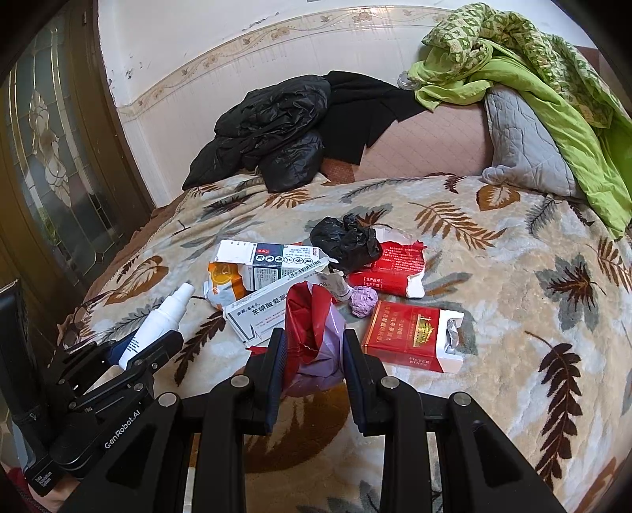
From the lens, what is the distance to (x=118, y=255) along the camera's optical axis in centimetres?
52.7

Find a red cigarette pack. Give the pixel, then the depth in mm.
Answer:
(411,336), 189 mm

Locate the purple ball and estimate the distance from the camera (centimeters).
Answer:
(363, 301), 23.7 centimeters

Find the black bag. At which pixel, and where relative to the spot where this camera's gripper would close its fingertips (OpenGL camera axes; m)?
(346, 243), offset (0.034, 0.066, -0.112)

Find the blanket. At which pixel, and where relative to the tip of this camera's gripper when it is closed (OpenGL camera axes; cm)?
(514, 276), offset (24.6, 3.2, -9.1)

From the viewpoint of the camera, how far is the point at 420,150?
0.51m

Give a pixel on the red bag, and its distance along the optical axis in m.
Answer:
[308,316], 0.112 m

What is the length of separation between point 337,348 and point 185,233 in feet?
1.67

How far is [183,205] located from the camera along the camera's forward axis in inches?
24.80

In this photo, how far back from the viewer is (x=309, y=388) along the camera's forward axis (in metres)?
0.11

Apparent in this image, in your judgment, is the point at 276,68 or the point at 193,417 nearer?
the point at 193,417

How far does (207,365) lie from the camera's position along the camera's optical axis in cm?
22.5

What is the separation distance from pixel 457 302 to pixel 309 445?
0.20m

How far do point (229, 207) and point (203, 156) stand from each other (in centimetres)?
30.5

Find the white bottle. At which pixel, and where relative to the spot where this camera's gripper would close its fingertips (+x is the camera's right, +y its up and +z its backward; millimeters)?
(158, 322), offset (-124, -3, -35)

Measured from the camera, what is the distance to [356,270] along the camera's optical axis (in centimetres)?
26.5

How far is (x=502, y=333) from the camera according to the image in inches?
6.96

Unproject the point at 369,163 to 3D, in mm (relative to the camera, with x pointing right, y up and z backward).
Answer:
(146, 277, -561)

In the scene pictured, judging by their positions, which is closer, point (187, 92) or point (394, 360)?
point (394, 360)

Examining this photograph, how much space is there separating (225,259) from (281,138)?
432mm

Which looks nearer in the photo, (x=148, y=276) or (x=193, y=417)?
(x=193, y=417)

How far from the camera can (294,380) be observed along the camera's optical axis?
0.356 feet

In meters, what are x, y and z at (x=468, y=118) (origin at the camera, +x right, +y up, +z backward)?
(0.417, 0.411, -0.447)
